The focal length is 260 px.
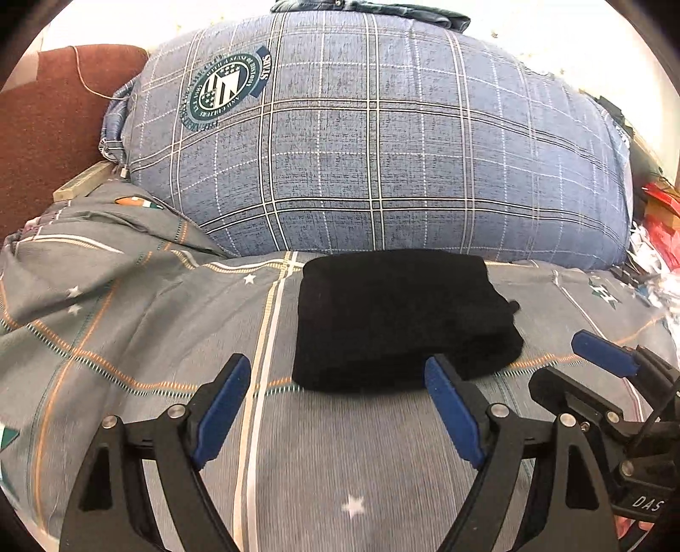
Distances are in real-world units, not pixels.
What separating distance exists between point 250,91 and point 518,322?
1.599 ft

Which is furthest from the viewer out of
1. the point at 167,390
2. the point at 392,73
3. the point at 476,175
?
the point at 476,175

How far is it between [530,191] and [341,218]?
13.67 inches

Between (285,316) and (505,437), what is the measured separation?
9.73 inches

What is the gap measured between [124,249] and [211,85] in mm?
280

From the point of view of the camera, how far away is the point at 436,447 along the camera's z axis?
0.161 meters

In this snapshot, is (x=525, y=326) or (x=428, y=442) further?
(x=525, y=326)

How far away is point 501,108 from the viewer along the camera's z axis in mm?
307

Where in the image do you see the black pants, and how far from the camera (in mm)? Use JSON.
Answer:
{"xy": [404, 319], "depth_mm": 189}

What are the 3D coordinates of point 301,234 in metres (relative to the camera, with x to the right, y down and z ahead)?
(-0.056, -0.075, 0.383)

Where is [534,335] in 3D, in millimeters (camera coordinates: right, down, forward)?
(234, 61, 244)

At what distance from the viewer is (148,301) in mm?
244

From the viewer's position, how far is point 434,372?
101 millimetres

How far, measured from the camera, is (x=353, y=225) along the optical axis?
37.8 centimetres

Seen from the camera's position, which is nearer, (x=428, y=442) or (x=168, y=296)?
(x=428, y=442)

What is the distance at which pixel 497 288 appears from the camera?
31.7 cm

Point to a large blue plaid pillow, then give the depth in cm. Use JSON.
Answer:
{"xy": [382, 140], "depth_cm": 33.0}

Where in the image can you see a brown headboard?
(51, 127)

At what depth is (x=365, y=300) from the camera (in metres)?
0.207

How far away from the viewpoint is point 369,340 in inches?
6.93
